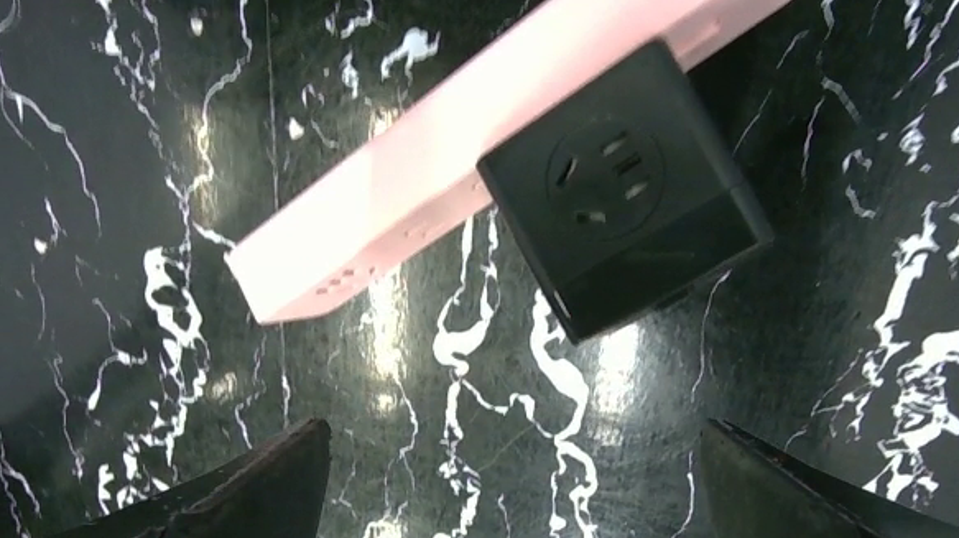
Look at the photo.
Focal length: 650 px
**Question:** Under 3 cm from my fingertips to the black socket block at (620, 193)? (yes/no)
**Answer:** No

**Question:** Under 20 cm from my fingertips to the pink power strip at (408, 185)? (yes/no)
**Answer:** Yes

